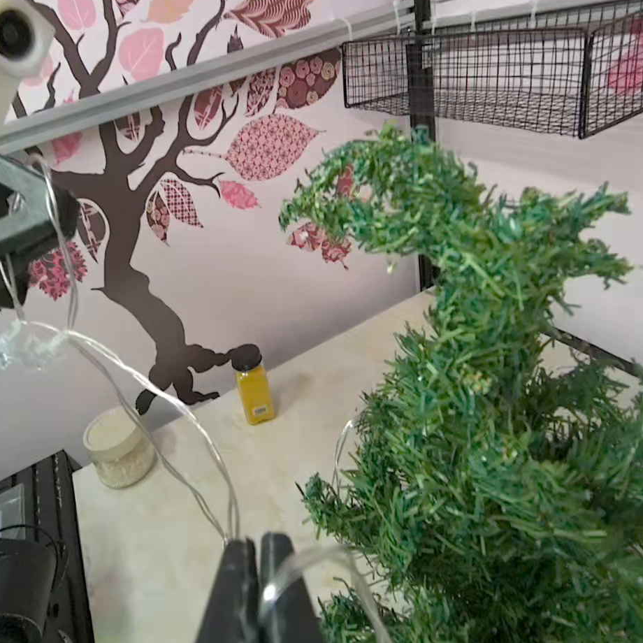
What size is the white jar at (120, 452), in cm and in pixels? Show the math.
Actual size ≈ 10.0 cm
Endpoints: (101, 413), (135, 481)
Size in the image = √((135 − 101)² + (481 − 413)²) = 76 px
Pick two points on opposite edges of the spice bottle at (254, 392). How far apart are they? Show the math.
Actual size ≈ 11.2 cm
Endpoints: (243, 345), (261, 422)
Size in the image = √((261 − 243)² + (422 − 345)²) = 79 px
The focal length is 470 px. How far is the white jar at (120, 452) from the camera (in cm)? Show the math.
Distance = focal length × actual size ÷ size in the image = 470 × 10.0 ÷ 76 = 61.8 cm
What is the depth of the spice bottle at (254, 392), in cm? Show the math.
Distance = focal length × actual size ÷ size in the image = 470 × 11.2 ÷ 79 = 66.6 cm
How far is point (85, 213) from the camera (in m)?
0.647
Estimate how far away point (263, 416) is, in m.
0.691
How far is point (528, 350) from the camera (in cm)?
20.1
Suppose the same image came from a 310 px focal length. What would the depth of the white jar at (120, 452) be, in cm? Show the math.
Distance = focal length × actual size ÷ size in the image = 310 × 10.0 ÷ 76 = 40.8 cm
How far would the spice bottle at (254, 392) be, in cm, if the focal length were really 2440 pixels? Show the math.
Distance = focal length × actual size ÷ size in the image = 2440 × 11.2 ÷ 79 = 345.9 cm
